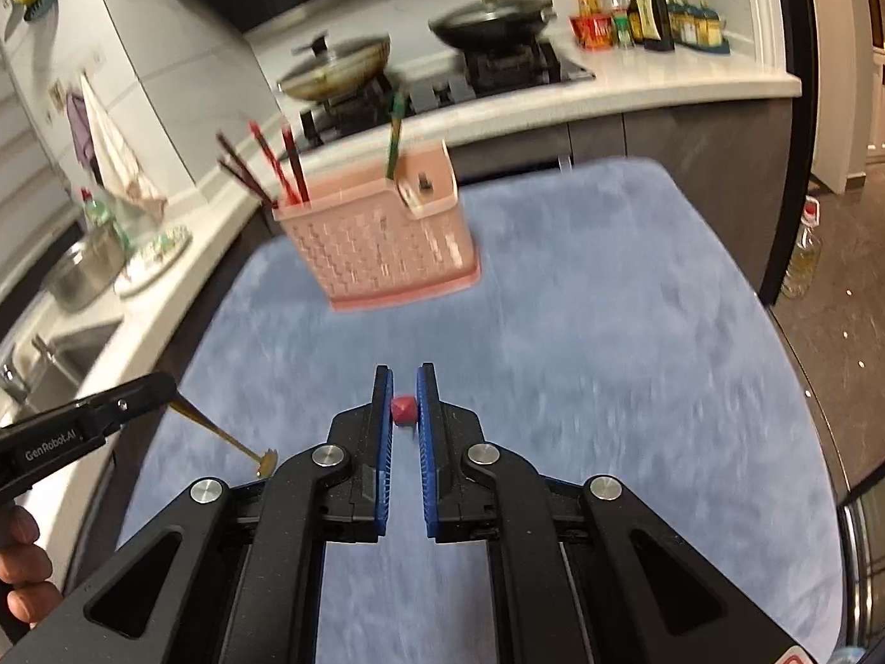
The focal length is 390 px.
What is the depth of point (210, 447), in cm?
37.0
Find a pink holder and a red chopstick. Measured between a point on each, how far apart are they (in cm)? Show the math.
Pink holder: pixel (373, 248), depth ≈ 40.1 cm
Red chopstick: pixel (263, 145), depth ≈ 41.1 cm
Difference across the image ≈ 17.7 cm
Depth difference = 41.1 - 40.1 = 1.0 cm
Straight-line distance = √(difference across the image² + depth difference²) = √(17.7² + 1.0²) = 17.7 cm
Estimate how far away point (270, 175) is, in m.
0.824
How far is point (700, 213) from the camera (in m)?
0.734
